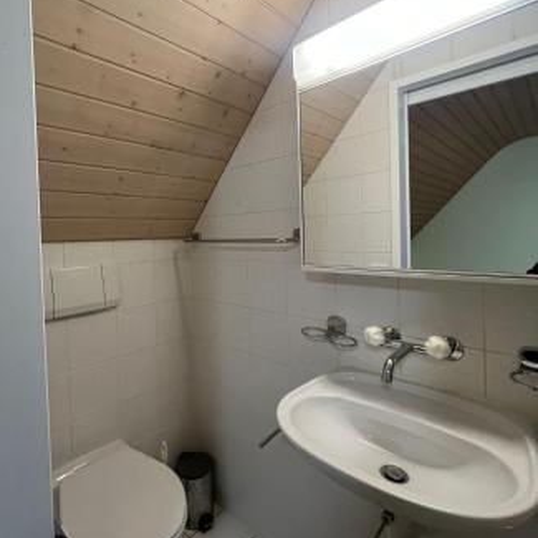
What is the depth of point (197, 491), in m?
1.629
